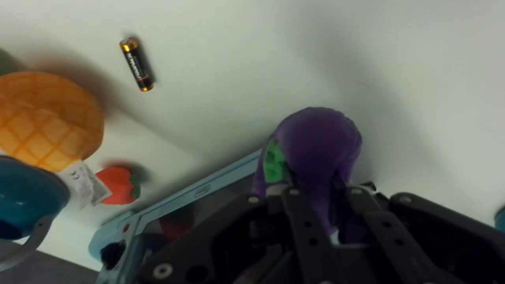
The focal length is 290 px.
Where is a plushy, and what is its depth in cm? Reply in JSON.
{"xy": [321, 138], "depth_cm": 15.7}
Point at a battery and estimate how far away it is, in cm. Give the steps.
Position in the image: (136, 65)
Opposite edges: (127, 39), (149, 90)
Size in the image = √((149 − 127)² + (90 − 39)²) = 56 px
True size ≈ 4.9 cm
Distance = focal length × true size ÷ size in the image = 290 × 4.9 ÷ 56 = 25.4 cm
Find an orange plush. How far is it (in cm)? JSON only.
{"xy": [51, 118], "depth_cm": 23.9}
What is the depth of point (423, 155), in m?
0.339
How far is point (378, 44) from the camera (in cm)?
24.8
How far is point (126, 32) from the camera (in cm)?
25.2
